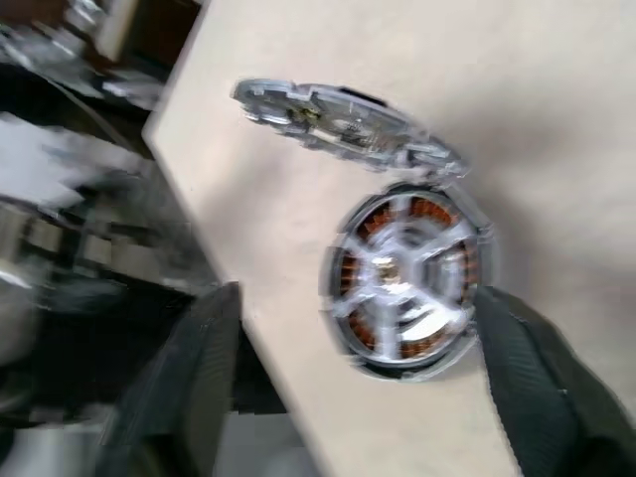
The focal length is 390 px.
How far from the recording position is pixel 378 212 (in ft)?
0.625

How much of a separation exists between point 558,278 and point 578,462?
0.343 ft

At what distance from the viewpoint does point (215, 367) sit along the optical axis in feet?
0.260

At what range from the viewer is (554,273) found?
0.153 meters

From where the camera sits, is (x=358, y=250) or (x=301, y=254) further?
(x=301, y=254)

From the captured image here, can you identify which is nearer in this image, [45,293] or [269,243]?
[45,293]

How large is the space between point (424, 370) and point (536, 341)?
0.083 m

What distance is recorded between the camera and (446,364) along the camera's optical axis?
14.9 cm

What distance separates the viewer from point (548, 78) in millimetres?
177

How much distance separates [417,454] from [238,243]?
21.9 centimetres

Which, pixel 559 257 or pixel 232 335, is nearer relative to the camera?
pixel 232 335

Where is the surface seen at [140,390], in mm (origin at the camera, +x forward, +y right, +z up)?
(67, -30, -26)

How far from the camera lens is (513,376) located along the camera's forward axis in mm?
80

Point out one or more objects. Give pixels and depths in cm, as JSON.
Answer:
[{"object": "housing", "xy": [408, 284], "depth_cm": 16.5}]

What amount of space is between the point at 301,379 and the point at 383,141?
0.154 metres

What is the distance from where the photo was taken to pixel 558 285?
0.151 m

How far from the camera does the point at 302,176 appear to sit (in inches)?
11.67

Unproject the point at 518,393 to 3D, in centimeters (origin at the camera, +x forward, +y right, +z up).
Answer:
(7.8, 4.1, -3.1)
